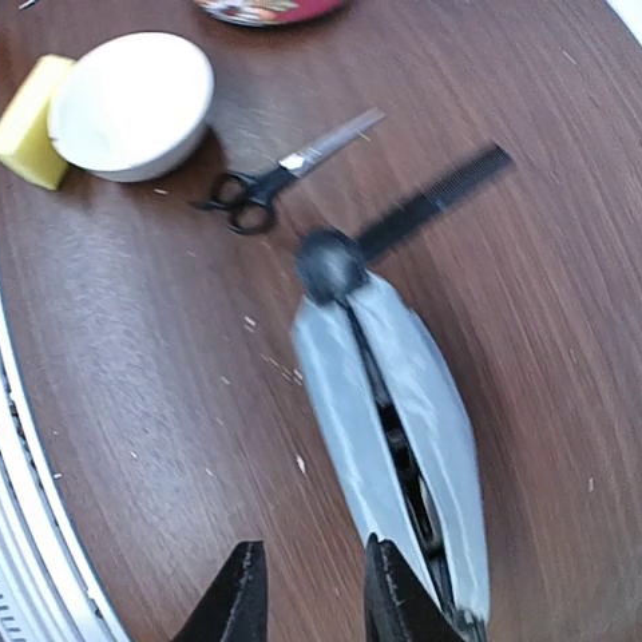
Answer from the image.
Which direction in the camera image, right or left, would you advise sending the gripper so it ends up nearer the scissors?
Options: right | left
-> left
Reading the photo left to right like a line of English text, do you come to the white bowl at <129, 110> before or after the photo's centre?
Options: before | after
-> before
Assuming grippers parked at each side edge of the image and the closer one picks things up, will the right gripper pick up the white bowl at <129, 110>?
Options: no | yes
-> no
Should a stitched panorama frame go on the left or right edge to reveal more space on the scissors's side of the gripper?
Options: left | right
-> left
